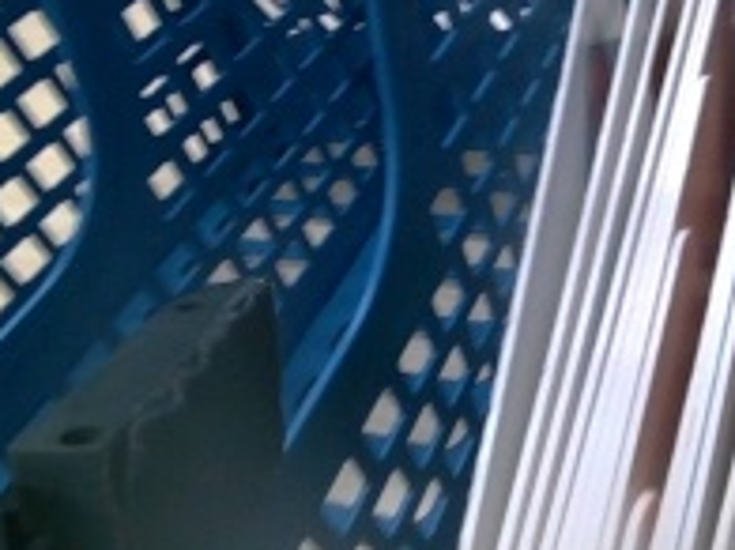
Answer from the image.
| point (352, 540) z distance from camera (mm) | 173 |
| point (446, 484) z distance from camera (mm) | 205 |
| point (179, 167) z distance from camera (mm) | 235 |
